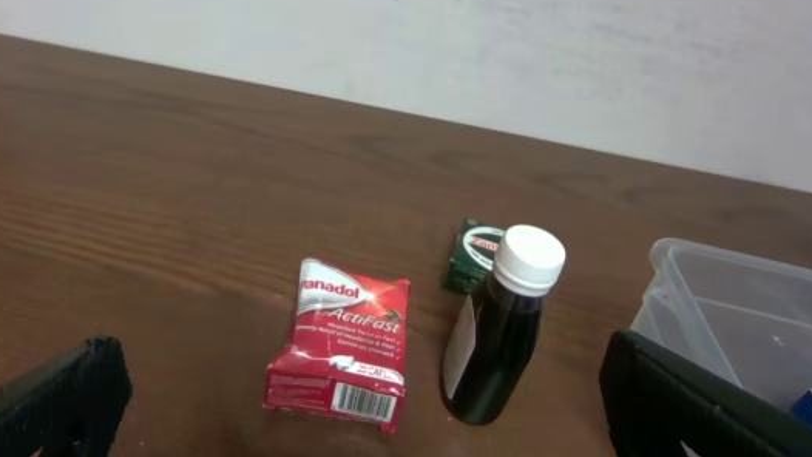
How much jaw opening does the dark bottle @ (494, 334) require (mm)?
about 39 mm
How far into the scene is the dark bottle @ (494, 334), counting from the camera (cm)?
about 24.0 cm
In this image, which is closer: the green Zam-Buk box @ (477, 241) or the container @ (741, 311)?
the container
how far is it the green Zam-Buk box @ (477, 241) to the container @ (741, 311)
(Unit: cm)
about 16.1 cm
